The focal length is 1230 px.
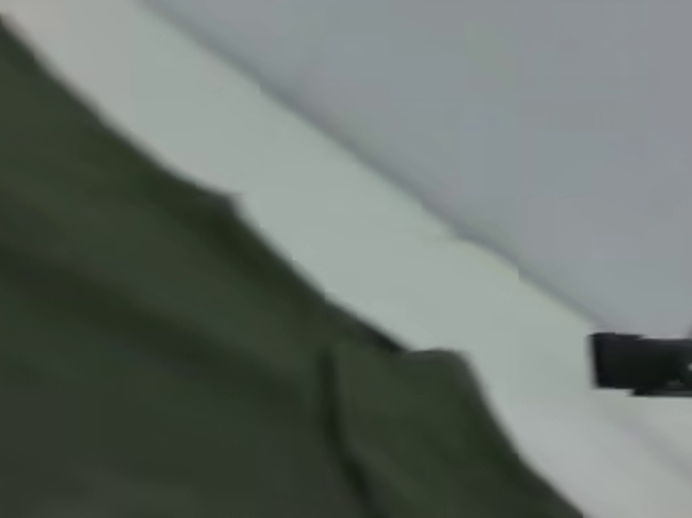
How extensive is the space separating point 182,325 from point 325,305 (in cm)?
11.4

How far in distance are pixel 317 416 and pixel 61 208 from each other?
171mm

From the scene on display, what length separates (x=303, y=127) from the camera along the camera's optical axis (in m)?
1.029

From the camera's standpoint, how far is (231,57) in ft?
3.601

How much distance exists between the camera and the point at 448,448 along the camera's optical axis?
0.536 metres

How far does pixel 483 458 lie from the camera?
0.542m

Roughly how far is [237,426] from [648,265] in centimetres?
51.4

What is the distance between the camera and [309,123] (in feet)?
3.456

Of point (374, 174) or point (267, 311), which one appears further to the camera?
point (374, 174)

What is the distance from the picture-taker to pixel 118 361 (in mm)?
468

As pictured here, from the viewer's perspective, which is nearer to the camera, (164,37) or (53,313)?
(53,313)

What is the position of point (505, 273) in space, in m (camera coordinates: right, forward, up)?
(0.119, 0.938, -0.011)

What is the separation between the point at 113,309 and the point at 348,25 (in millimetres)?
582

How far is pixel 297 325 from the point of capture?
23.08 inches

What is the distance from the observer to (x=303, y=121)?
3.453ft

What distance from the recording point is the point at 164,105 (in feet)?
2.831

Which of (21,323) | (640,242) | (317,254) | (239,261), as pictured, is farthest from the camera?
(640,242)

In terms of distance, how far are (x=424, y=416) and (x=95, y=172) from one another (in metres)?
0.232

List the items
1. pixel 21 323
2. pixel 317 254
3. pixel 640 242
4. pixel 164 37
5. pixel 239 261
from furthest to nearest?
pixel 164 37
pixel 640 242
pixel 317 254
pixel 239 261
pixel 21 323

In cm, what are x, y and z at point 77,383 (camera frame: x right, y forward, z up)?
(-9.7, 43.9, -4.5)

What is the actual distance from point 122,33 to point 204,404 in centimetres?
59.1

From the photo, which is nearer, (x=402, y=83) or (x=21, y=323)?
(x=21, y=323)

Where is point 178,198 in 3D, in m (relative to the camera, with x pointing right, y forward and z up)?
(-0.090, 0.659, 0.033)
